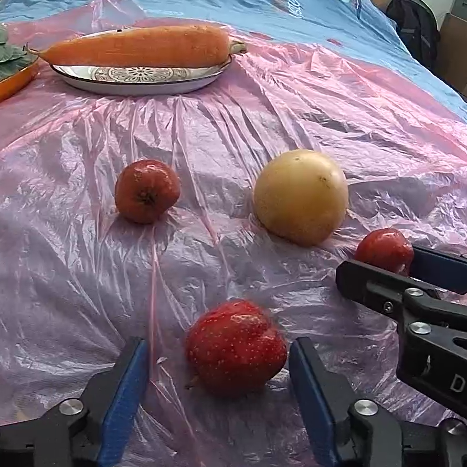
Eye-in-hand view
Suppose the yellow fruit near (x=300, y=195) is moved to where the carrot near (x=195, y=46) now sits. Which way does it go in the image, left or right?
left
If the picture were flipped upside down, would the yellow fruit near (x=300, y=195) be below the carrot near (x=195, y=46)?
no
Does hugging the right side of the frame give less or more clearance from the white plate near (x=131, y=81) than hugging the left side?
more
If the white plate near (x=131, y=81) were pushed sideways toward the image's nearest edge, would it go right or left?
left
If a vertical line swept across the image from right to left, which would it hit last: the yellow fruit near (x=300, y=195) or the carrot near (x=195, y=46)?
the carrot
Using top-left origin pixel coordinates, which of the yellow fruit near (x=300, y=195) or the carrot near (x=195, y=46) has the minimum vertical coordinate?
the carrot
